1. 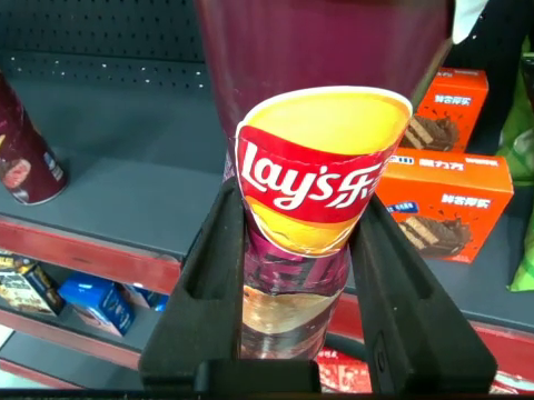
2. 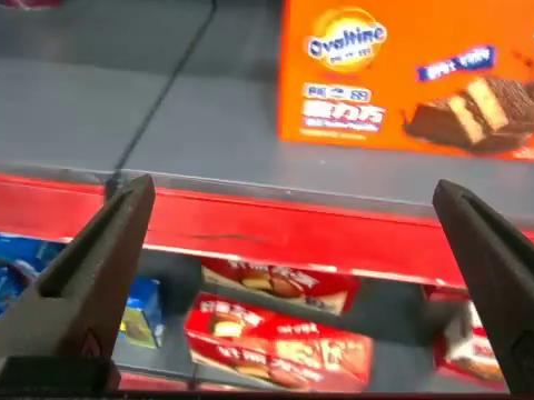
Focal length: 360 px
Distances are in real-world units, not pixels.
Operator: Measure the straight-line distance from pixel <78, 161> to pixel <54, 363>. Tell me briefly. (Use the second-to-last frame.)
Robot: About 84.6 cm, straight-line.
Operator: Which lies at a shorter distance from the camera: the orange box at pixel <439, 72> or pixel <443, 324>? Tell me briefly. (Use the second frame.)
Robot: Looks like the orange box at pixel <439, 72>.
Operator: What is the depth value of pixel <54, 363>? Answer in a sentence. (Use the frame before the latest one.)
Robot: Pixel <54, 363> sits about 106.0 cm away.
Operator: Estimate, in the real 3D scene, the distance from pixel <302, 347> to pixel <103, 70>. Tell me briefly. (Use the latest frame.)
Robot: Close to 39.0 cm.
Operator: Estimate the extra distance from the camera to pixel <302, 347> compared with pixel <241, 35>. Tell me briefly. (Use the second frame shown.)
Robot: Something like 11.0 cm.
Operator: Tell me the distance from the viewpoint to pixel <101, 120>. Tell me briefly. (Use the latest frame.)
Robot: 26.1 cm, roughly.
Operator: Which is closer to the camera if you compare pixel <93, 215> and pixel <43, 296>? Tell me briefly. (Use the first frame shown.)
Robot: Should be pixel <93, 215>.
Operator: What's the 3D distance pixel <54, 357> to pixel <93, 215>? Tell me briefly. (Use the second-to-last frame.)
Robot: roughly 88.4 cm
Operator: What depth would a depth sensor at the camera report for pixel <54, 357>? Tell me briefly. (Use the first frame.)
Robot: Roughly 107.2 cm.
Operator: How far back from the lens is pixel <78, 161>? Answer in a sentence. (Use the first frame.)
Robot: It's 50.8 cm away.
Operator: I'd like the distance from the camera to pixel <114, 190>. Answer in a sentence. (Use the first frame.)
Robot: I'd say 46.4 cm.
